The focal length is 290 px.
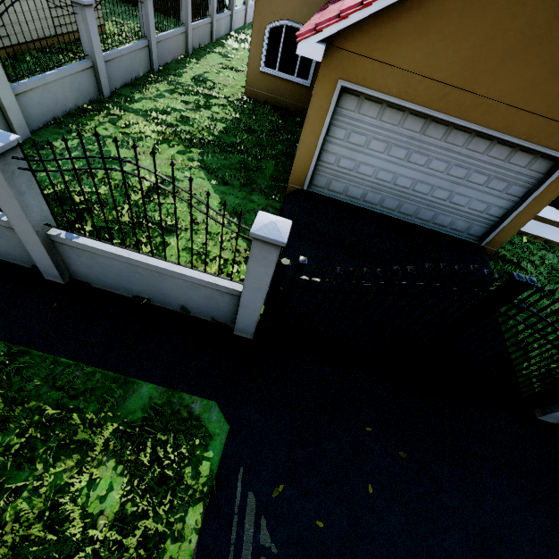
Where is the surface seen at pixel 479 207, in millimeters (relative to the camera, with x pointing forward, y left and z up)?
(7186, -5029, 1813)

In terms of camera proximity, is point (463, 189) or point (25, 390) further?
point (463, 189)

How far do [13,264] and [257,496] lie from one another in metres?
5.51

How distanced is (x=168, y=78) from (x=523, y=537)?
15.8 meters

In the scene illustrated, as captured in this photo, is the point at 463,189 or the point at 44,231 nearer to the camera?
the point at 44,231

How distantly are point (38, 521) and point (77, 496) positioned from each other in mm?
388

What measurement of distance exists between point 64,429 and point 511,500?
654cm

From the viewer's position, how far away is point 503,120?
18.6ft

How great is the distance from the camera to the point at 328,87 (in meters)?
5.85

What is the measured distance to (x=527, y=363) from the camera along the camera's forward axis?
5.85 metres

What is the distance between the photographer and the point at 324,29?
16.3 feet

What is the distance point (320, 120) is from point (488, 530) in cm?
774

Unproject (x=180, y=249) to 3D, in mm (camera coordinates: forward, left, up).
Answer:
(5972, 2059, 628)

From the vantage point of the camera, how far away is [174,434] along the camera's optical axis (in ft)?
13.0

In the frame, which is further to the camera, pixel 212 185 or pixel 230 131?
pixel 230 131

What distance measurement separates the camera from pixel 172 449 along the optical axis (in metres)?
3.87

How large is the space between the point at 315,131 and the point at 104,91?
735cm

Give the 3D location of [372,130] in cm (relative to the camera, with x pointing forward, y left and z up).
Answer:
(638, -209, 333)

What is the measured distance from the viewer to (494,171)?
651 centimetres

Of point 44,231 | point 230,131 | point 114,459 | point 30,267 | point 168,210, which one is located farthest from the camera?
point 230,131

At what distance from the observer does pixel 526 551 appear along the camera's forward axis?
4.02 meters

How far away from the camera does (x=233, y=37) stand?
1722 cm

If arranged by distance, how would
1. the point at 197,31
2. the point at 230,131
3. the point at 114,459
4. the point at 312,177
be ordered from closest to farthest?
1. the point at 114,459
2. the point at 312,177
3. the point at 230,131
4. the point at 197,31
